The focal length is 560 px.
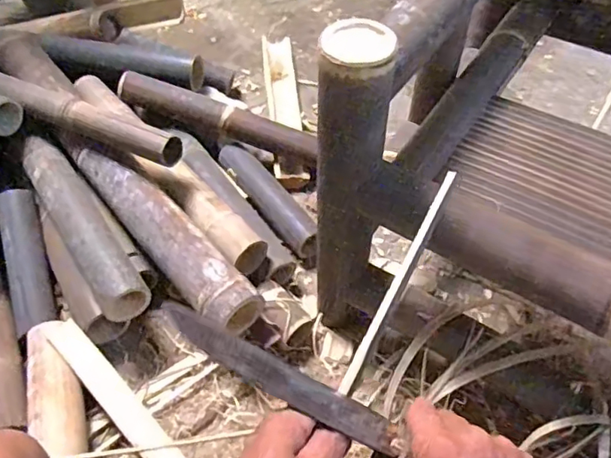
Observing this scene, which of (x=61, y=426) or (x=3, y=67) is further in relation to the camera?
(x=3, y=67)

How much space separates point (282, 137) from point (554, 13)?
20.15 inches

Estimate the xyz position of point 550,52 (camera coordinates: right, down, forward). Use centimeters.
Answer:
(58.0, -41.7, 132.8)

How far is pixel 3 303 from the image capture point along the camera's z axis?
0.846 meters

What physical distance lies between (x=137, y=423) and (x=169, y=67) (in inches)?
28.60

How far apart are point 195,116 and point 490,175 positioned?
606 mm

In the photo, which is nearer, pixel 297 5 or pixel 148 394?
pixel 148 394

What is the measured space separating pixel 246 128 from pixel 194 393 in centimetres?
50.6

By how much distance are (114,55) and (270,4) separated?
1.578ft

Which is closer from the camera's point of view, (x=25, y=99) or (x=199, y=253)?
(x=199, y=253)

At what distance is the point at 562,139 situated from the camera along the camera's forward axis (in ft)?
2.189

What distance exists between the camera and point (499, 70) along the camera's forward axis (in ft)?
2.516

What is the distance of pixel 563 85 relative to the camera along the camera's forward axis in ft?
4.042

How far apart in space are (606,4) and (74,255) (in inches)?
33.72

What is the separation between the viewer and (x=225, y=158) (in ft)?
3.437

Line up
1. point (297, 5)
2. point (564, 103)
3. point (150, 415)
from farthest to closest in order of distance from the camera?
point (297, 5) > point (564, 103) > point (150, 415)

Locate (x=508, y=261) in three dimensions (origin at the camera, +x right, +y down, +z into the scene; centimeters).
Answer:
(21.2, 3.4, 58.5)

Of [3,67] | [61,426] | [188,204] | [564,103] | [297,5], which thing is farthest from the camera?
[297,5]

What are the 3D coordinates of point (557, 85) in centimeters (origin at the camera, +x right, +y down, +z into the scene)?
(55.5, -31.7, 123.7)

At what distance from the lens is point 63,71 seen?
1.091 m

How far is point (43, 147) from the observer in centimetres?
92.0

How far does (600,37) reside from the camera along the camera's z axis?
829 mm

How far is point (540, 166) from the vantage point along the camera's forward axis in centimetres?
64.7
